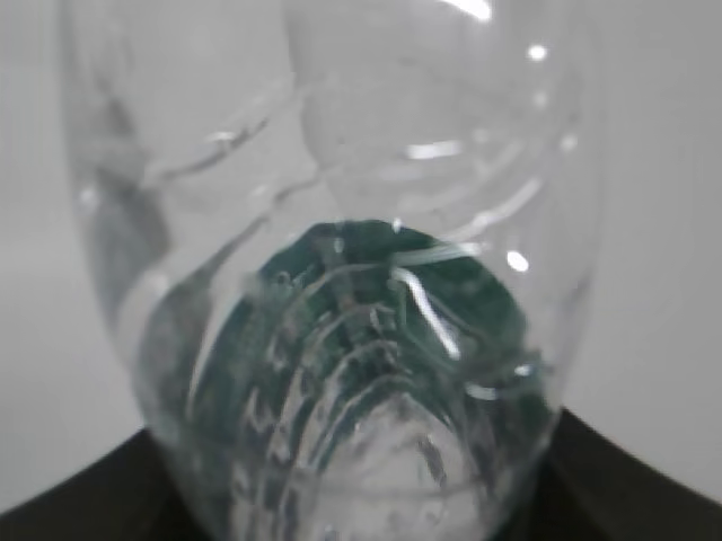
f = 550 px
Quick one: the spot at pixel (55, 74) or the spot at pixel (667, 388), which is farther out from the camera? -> the spot at pixel (667, 388)
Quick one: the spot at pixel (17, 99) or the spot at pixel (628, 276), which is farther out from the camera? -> the spot at pixel (628, 276)
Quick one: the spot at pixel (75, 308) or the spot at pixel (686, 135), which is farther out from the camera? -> the spot at pixel (686, 135)
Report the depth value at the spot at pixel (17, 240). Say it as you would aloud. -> ten inches
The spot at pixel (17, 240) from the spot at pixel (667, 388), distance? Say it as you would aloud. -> sixteen inches
